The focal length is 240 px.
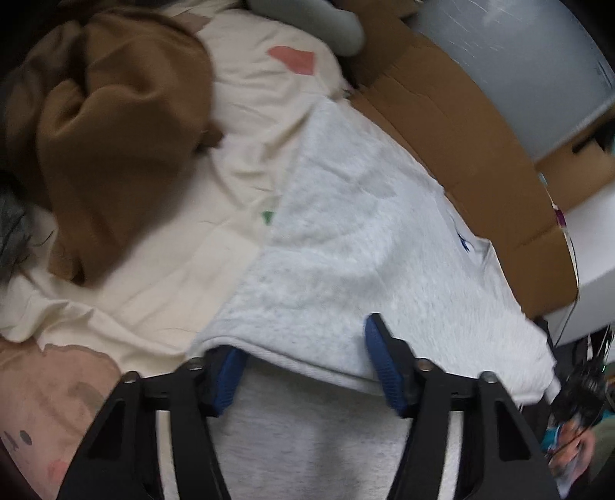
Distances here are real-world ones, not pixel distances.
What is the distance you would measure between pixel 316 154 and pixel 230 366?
0.185 m

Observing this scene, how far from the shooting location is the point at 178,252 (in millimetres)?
135

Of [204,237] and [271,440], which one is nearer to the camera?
[271,440]

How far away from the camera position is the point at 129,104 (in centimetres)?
8.0

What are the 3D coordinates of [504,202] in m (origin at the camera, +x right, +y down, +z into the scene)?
(0.461, -0.128, 0.393)

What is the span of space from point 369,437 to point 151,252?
0.621 ft

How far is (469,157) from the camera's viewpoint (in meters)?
0.406

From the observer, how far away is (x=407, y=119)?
452mm

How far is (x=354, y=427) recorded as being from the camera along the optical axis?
5.02 inches

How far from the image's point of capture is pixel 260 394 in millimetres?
113

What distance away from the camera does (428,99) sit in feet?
1.295

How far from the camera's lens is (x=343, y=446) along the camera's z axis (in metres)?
0.118

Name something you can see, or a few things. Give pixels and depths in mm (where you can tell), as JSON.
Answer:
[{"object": "brown garment", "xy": [115, 126]}, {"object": "cream sheet", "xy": [246, 99], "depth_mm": 199}, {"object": "light grey sweatshirt", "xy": [356, 239], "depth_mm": 183}, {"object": "cardboard box", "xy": [472, 126], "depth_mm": 365}]

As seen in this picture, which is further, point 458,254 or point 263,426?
point 458,254

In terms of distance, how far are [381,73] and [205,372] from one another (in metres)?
0.630

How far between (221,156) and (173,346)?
146 mm

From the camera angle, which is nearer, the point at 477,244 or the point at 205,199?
the point at 205,199

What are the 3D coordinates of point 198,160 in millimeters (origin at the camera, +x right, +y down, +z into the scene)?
(-81, -77, 163)
